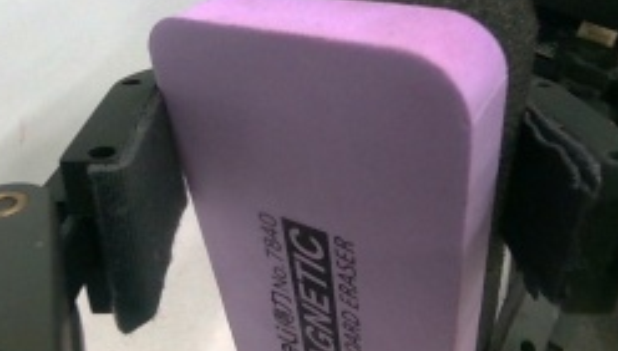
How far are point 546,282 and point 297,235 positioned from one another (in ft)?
0.13

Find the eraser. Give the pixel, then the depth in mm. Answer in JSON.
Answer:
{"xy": [355, 222], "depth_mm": 86}

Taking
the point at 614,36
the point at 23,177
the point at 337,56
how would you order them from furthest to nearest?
the point at 23,177, the point at 614,36, the point at 337,56

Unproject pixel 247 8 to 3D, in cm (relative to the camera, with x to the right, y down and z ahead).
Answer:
(-0.9, -2.5, 8.1)

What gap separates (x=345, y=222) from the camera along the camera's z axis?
8.7 centimetres

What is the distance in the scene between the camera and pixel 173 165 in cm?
9.6

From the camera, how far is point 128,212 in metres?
0.08

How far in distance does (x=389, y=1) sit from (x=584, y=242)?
0.04m

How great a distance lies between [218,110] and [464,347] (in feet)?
0.19

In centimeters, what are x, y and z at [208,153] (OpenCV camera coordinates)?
(-1.8, -0.4, 9.5)

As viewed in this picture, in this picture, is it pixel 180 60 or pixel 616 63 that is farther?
pixel 616 63

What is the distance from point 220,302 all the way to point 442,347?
0.567 feet

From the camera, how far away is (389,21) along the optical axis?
0.07 metres

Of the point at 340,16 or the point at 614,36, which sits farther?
the point at 614,36

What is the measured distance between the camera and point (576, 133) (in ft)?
0.27

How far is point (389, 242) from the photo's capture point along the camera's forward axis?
8.4 cm

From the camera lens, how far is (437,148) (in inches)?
2.84

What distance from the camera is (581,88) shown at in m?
0.15
